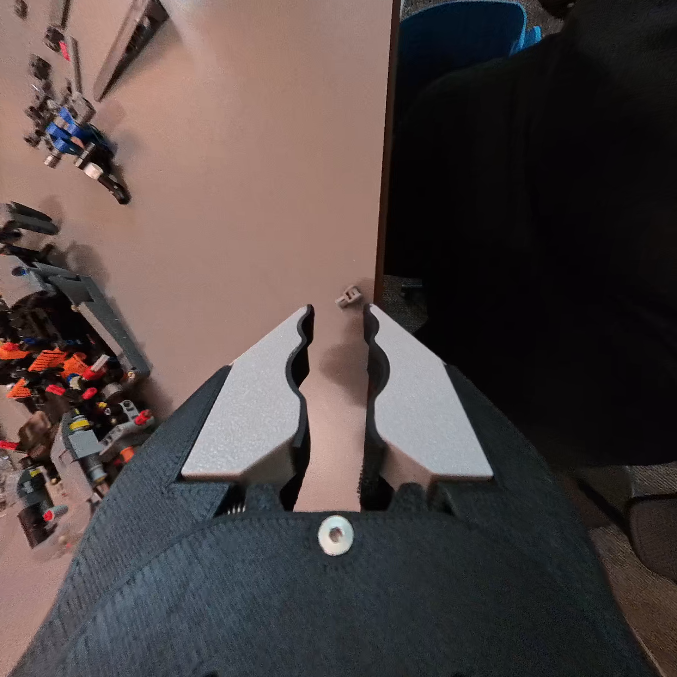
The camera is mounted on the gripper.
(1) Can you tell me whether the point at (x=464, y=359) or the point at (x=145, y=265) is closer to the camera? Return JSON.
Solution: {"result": "point at (x=145, y=265)"}
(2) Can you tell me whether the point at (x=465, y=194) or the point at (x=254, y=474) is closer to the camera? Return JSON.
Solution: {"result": "point at (x=254, y=474)"}
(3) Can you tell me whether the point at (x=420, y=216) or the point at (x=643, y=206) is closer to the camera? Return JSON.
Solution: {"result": "point at (x=643, y=206)"}
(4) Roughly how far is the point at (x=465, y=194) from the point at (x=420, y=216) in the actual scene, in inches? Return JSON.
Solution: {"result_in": 2.3}
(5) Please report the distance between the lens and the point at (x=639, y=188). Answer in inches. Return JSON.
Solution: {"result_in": 7.0}
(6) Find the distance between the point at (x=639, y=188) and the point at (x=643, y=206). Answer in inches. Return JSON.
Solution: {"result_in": 0.5}
